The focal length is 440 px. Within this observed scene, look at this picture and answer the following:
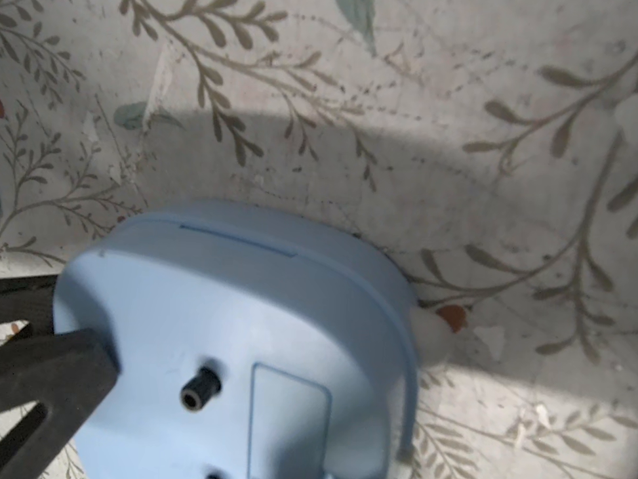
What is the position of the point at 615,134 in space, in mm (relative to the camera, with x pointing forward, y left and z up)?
(89, -58, 19)

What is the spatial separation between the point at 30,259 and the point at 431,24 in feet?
0.527

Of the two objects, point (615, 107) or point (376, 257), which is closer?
point (615, 107)

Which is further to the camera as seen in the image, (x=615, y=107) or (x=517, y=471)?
(x=517, y=471)

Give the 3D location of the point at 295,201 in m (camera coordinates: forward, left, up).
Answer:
(0.119, 0.007, 0.009)

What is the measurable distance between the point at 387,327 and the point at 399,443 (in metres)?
0.023

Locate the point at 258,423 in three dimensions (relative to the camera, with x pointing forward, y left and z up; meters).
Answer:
(0.093, 0.013, -0.037)

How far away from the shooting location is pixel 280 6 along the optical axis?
4.16 inches

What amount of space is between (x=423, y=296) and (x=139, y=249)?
6.9cm

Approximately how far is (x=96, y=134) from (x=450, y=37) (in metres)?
0.106

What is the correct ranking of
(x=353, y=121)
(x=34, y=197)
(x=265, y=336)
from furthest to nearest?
(x=34, y=197), (x=353, y=121), (x=265, y=336)

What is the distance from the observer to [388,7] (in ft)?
0.320

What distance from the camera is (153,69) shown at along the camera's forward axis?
12.3cm

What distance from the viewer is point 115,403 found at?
0.367 ft

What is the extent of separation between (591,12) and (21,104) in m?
0.160

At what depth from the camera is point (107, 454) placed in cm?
12.0

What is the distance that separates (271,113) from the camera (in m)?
0.114

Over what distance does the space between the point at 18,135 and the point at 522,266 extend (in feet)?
0.530

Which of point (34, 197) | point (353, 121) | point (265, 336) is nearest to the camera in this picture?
point (265, 336)

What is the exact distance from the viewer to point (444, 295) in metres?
0.111

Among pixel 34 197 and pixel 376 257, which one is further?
pixel 34 197

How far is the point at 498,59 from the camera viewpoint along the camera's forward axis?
9.3 centimetres

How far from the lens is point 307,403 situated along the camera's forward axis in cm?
8.7
